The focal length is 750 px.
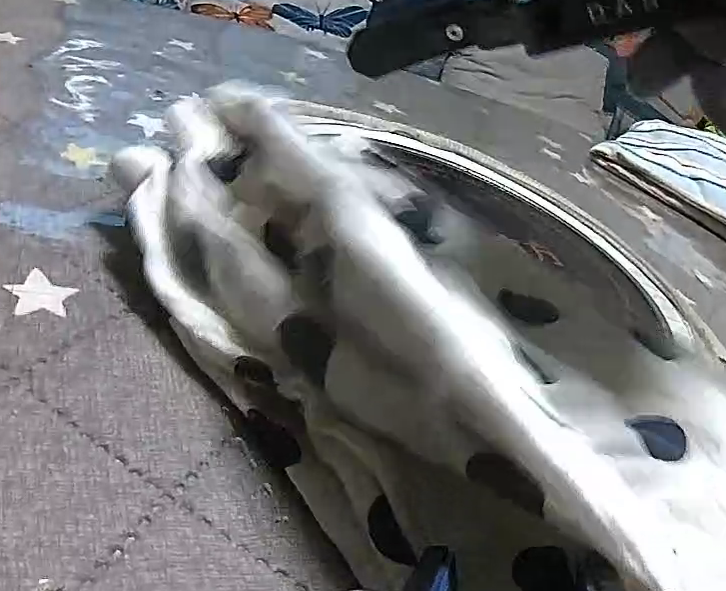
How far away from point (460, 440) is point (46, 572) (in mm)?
96

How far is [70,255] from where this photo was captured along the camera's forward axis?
24.0 cm

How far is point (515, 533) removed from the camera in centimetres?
15.0

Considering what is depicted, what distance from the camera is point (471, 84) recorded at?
222.9 centimetres

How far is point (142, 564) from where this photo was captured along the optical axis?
0.152m

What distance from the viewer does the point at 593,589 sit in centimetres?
11.8

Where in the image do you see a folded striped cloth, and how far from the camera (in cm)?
(703, 174), 69.9 cm

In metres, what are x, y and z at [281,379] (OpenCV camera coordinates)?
(-0.022, 0.022, 0.201)

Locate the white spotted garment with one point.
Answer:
(473, 344)

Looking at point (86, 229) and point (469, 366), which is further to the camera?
point (86, 229)

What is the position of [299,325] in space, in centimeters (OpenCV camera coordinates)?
(-1.7, 0.8, 19.9)

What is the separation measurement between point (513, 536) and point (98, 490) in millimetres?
97

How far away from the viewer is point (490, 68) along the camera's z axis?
2.243m

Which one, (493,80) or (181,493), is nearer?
(181,493)

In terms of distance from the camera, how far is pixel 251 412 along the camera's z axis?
0.205 m

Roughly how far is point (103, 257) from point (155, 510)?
0.359ft

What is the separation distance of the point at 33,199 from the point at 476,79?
2118 mm

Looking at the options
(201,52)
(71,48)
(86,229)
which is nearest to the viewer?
(86,229)

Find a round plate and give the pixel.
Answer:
[553, 229]

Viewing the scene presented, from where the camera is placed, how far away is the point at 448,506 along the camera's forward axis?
162 mm
